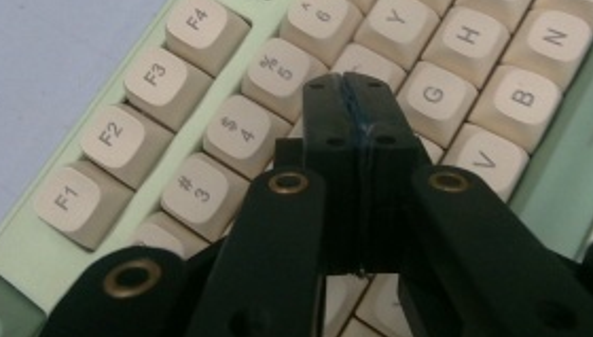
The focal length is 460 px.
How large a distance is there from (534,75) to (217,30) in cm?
8.2

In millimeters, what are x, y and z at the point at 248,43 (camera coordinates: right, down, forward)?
(-13, -35, 128)

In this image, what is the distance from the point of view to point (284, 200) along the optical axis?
7.4 centimetres

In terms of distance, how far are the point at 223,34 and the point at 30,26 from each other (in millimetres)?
109

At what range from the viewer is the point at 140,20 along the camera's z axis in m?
0.18

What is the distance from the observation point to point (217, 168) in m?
0.12

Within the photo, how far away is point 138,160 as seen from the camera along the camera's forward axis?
12.1cm

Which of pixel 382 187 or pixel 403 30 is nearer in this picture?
pixel 382 187

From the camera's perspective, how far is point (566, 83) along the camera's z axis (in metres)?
0.11

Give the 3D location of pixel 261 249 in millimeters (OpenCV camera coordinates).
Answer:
(-5, 11, 64)

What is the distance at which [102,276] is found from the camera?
2.49 inches

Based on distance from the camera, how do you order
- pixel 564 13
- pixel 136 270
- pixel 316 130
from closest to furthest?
pixel 136 270 < pixel 316 130 < pixel 564 13

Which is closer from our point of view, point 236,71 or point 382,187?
point 382,187

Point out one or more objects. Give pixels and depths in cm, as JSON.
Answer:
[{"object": "keyboard", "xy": [505, 24], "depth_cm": 11.5}]

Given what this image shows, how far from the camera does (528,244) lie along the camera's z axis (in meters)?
0.06

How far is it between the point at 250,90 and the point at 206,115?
0.048ft

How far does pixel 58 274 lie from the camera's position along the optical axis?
0.406 ft

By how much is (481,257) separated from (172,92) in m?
0.09
